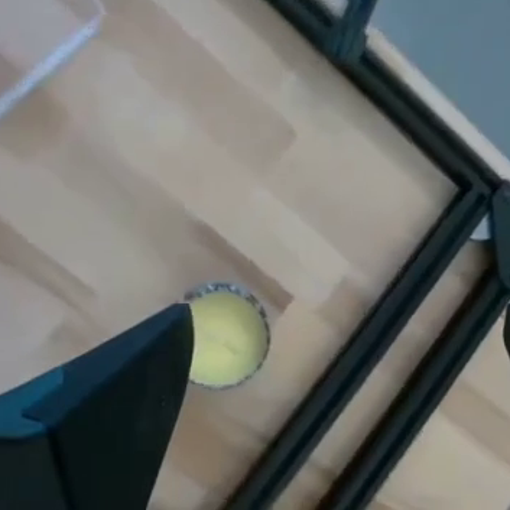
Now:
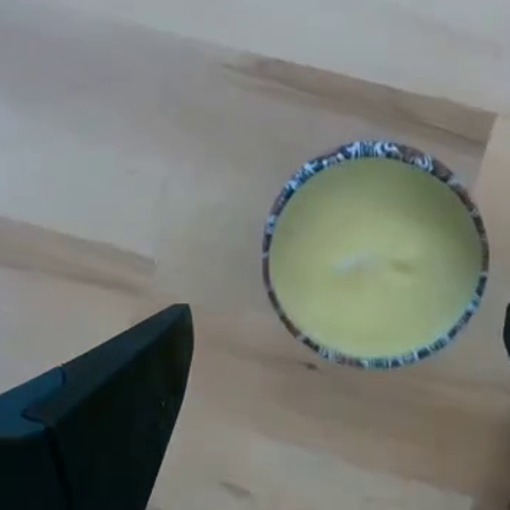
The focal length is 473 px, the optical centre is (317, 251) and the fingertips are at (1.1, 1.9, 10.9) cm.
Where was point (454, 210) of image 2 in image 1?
[261, 331]
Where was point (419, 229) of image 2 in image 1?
[245, 335]
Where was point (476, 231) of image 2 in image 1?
[266, 342]
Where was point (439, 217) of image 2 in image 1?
[256, 332]
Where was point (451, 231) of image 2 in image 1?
[256, 340]
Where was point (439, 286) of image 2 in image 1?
[243, 362]
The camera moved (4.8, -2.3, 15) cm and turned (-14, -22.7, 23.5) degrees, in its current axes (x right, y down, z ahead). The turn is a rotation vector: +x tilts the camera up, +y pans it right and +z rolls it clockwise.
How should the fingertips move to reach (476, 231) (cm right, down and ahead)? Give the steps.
In image 1: (266, 342)
Lens distortion: small
Without the rotation = (266, 342) rotated by (14, 22.7, -23.5) degrees = (471, 202)
Disparity in y = 202 − 231 = -29 px
Pixels from centre = 202 − 251 = -49 px
Depth = (focal length × move down − pixels from centre × move ahead) ÷ disparity = (473 × (-2.3) − (-49) × 15) ÷ (-29) = (-1087.9 − (-735)) ÷ (-29) = -352.9 ÷ (-29) = 12.2 cm
Right of the camera = (x − centre x) × depth ÷ focal length = (476 − 317) × 12.2 ÷ 473 = 4.1 cm
Down from the camera = (y − centre y) × depth ÷ focal length = (231 − 251) × 12.2 ÷ 473 = -0.5 cm
From the fingertips = (right, down, depth) − fingertips = (4.1, -0.5, 12.2) − (1.1, 1.9, 10.9) = (3.0, -2.4, 1.3) cm
Is that point where the fingertips would close? no
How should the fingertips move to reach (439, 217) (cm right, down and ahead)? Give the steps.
In image 1: (256, 332)
Lens distortion: small, but the shift is too small to rely on once the turn is undone
Estimated depth ≈ 12.1 cm
Right of the camera = (x − centre x) × depth ÷ focal length = (439 − 317) × 12.1 ÷ 473 = 3.1 cm
Down from the camera = (y − centre y) × depth ÷ focal length = (217 − 251) × 12.1 ÷ 473 = -0.9 cm
From the fingertips = (right, down, depth) − fingertips = (3.1, -0.9, 12.1) − (1.1, 1.9, 10.9) = (2.0, -2.8, 1.2) cm
Is that point where the fingertips would close? no
